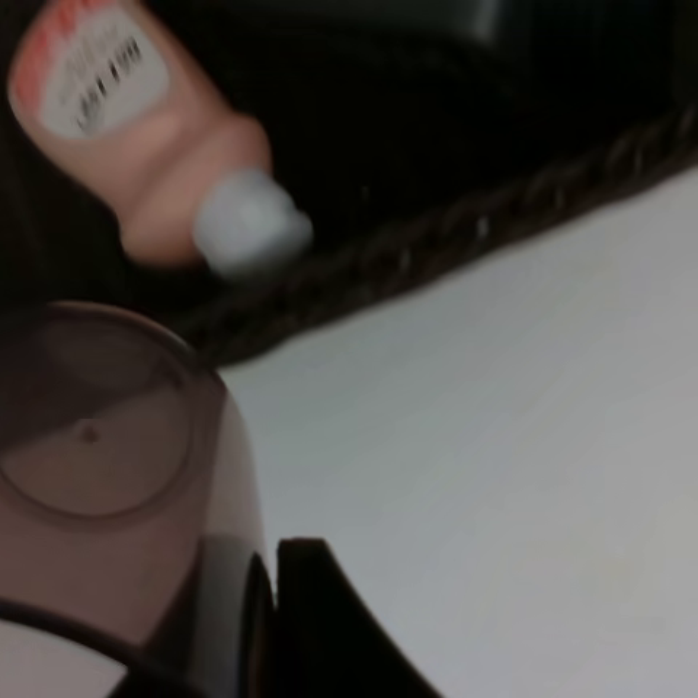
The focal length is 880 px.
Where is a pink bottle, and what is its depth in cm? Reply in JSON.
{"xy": [111, 98], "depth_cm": 25.7}
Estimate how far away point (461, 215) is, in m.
0.21
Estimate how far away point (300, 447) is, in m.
0.32
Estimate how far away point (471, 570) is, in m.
0.31
